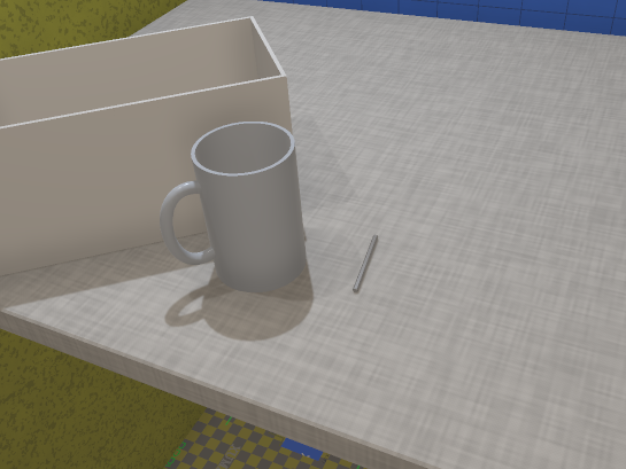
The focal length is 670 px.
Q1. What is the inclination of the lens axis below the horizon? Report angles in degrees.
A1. About 38 deg.

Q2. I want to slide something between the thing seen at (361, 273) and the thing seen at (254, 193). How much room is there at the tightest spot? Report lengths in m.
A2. About 0.047 m.

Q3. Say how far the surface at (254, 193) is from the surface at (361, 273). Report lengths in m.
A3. About 0.121 m.

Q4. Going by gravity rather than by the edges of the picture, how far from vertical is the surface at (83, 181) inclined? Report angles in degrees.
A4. About 0 deg.

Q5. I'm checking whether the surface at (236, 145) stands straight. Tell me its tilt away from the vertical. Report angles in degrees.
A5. About 0 deg.

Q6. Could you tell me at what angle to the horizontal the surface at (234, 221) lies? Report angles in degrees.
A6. About 90 deg.

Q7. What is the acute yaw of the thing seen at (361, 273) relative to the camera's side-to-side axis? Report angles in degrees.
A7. About 73 deg.

